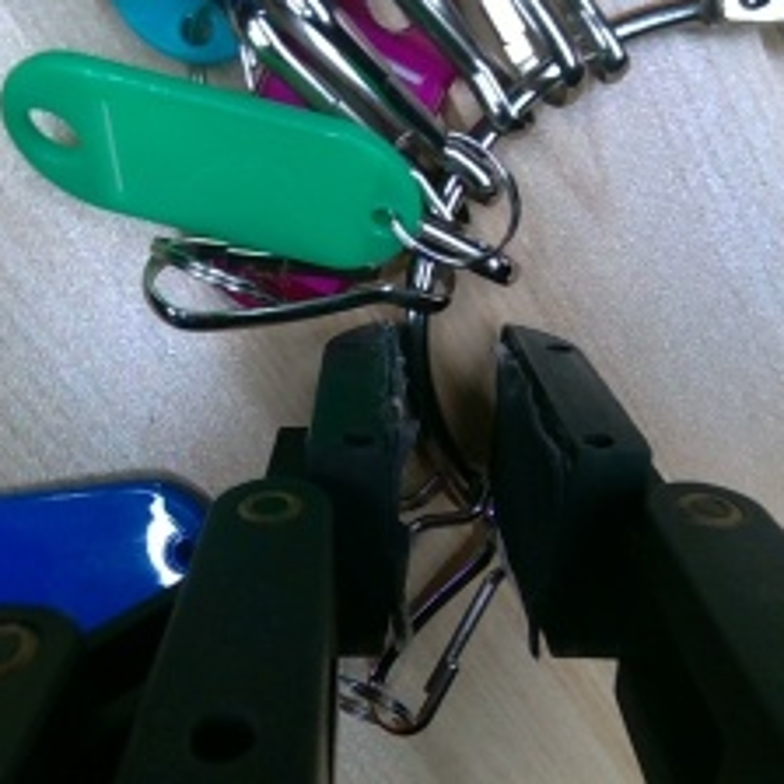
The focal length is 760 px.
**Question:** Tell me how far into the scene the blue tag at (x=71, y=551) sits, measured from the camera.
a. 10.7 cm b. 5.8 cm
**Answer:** a.

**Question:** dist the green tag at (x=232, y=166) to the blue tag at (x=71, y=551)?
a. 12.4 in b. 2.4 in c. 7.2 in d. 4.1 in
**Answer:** b.

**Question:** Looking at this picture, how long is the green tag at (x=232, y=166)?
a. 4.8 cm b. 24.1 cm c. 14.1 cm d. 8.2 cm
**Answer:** a.

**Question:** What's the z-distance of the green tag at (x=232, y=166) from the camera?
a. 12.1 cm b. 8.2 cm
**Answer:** b.

